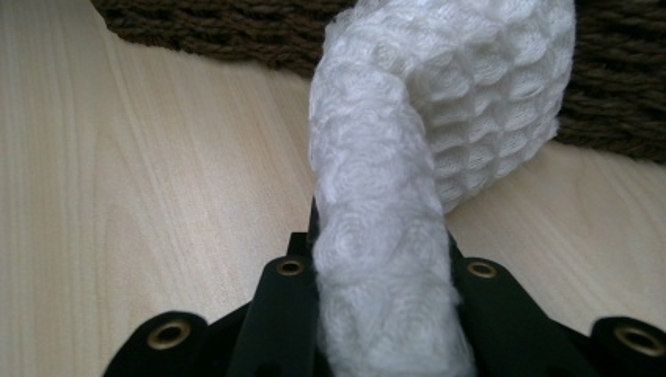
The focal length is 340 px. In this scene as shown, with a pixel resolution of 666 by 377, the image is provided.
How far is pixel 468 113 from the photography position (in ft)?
0.304

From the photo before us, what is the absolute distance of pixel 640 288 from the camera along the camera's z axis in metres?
0.121

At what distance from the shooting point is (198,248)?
0.131 metres

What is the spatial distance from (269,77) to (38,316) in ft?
0.434

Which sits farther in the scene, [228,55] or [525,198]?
[228,55]

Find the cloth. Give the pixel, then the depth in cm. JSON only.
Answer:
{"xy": [439, 95], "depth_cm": 8.7}

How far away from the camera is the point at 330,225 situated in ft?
0.236

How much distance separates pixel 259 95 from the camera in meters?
0.162

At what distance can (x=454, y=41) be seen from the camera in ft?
0.269

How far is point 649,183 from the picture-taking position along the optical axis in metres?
0.138

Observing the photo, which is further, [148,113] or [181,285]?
[148,113]

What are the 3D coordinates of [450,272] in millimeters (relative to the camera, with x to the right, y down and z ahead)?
(24, 17, 69)

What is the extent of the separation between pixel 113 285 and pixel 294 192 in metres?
0.075

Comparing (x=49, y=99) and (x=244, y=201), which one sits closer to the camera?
(x=244, y=201)

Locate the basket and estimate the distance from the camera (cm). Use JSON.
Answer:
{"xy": [236, 30], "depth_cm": 14.6}

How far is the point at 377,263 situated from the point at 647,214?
13.4 cm

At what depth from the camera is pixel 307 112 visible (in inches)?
6.17

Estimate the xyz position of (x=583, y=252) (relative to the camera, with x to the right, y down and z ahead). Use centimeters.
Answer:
(9.4, 2.4, 12.7)

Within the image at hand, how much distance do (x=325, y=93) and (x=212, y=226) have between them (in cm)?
7.7
